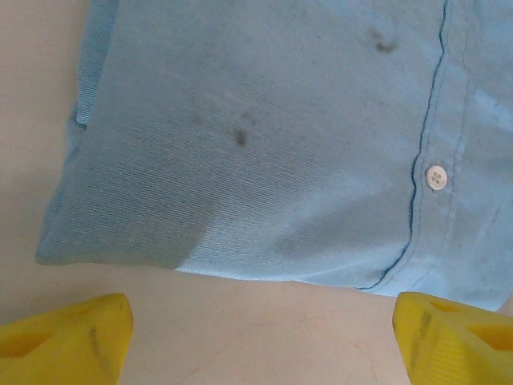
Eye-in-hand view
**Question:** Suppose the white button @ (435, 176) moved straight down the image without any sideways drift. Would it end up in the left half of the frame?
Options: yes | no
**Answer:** no

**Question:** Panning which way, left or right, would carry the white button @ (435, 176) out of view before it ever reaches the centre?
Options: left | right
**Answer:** left

